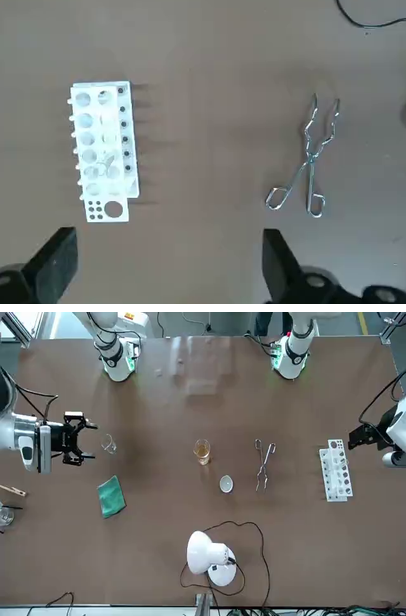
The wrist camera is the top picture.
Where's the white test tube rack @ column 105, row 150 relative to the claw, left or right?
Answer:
Left
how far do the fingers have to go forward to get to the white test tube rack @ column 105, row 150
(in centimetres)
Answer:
33.5 cm
